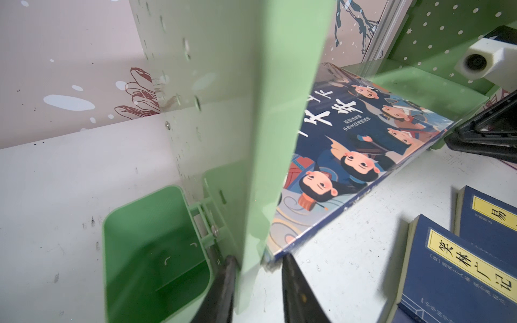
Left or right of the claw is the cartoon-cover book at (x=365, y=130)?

Confirmed: right.

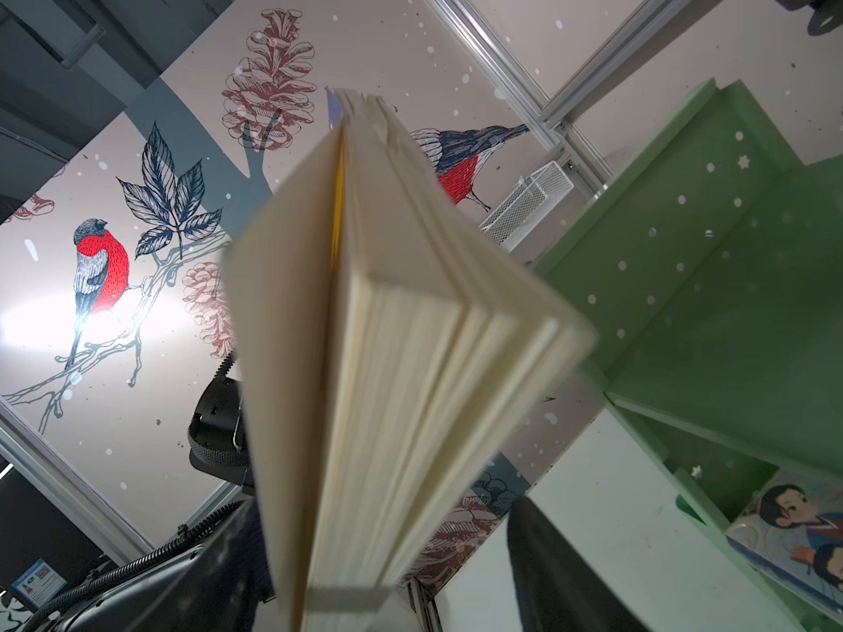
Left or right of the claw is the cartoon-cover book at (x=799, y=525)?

Confirmed: right.

